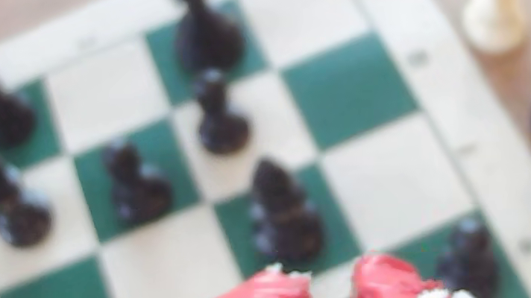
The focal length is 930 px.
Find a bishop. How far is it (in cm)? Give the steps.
Pixel: (282, 213)
Edges: (253, 217), (314, 210)
Apparent size = √((314 − 253)² + (217 − 210)²) = 61 px
Actual size ≈ 1.6 cm
Depth = focal length × actual size / apparent size = 930 × 1.6 / 61 = 24.4 cm
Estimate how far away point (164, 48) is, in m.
0.30
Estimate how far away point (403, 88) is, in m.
0.28
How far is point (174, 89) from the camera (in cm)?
28.8
